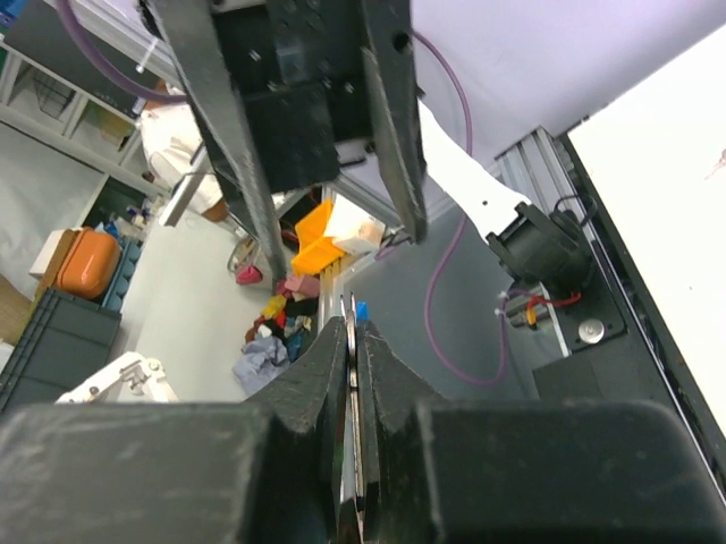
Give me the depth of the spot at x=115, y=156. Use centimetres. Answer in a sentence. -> The spot at x=115, y=156 sits about 275 centimetres away.
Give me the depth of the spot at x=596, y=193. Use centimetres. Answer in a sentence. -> The spot at x=596, y=193 sits about 62 centimetres away.
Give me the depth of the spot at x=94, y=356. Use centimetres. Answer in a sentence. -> The spot at x=94, y=356 sits about 194 centimetres away.
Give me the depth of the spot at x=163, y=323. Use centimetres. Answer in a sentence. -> The spot at x=163, y=323 sits about 234 centimetres away.
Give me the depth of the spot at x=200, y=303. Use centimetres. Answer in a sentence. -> The spot at x=200, y=303 sits about 255 centimetres away.
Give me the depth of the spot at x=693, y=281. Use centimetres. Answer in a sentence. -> The spot at x=693, y=281 sits about 47 centimetres away.
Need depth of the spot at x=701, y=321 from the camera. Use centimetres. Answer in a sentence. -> It's roughly 45 centimetres from the lens.
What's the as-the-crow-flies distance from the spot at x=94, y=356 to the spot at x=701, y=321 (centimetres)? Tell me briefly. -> About 214 centimetres, straight-line.
